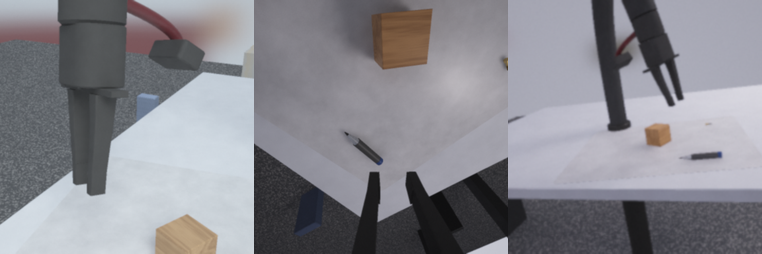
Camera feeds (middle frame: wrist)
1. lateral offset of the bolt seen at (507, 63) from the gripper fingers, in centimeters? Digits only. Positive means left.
-19.1
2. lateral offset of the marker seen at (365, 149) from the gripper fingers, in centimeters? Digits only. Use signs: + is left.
3.1
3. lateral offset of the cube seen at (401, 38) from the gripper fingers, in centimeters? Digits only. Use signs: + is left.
-1.1
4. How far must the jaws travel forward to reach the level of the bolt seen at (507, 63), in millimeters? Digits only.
149
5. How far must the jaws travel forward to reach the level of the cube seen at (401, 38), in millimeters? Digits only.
65
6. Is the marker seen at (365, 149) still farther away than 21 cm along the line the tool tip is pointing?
no
